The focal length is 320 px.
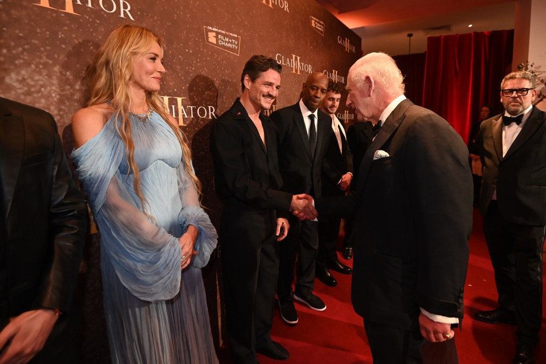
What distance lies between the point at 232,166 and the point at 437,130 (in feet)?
3.68

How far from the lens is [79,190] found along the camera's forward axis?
1.10 meters

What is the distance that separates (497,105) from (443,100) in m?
1.21

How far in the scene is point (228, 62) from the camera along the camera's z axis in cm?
254

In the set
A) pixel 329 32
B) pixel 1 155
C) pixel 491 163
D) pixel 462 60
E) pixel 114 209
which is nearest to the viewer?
pixel 1 155

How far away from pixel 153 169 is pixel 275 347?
162 centimetres

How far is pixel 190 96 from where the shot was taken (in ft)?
7.16

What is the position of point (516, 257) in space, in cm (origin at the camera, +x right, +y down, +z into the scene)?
(183, 56, 237)

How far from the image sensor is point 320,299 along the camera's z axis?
10.0ft

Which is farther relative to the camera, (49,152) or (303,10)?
(303,10)

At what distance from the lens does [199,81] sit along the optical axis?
2.25 meters

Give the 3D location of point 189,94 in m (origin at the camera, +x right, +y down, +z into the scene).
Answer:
(-0.57, -0.60, 2.17)

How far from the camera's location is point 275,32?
3154 millimetres

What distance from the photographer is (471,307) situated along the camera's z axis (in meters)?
3.02

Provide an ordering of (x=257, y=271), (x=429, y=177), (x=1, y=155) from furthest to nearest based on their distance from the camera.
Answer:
(x=257, y=271), (x=429, y=177), (x=1, y=155)

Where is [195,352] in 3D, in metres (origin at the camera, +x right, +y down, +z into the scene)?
(-0.40, 0.88, 1.62)

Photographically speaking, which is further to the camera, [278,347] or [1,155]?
[278,347]

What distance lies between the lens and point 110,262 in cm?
143

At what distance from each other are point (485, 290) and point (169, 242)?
347 cm

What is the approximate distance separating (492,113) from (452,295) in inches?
284

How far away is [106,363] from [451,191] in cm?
191

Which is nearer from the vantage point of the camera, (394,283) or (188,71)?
(394,283)

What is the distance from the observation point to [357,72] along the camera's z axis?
4.77 feet
